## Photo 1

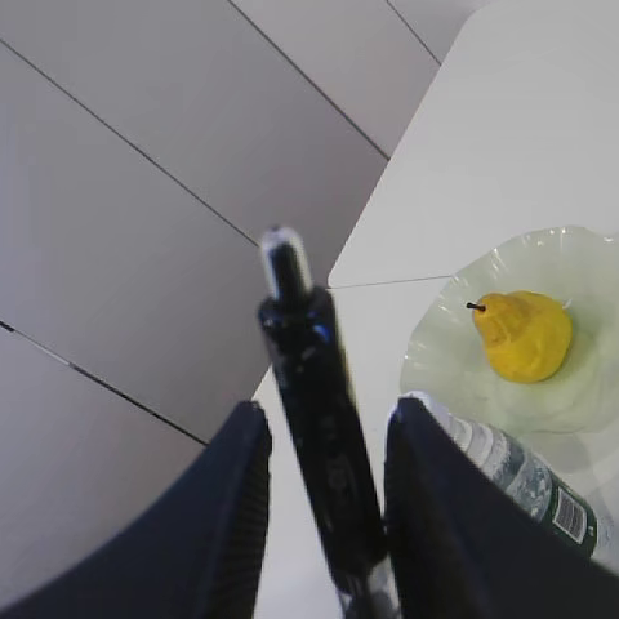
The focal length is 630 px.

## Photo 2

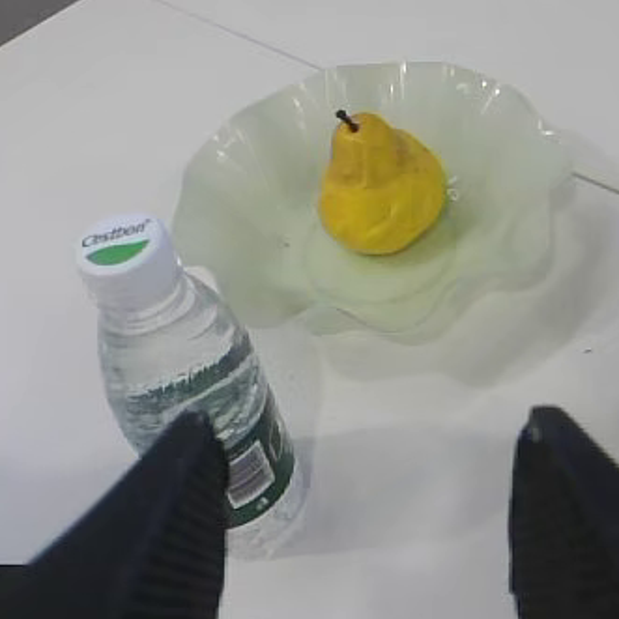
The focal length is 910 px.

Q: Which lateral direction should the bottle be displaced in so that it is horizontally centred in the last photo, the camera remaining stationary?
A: Right
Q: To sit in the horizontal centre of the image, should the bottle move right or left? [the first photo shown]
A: Left
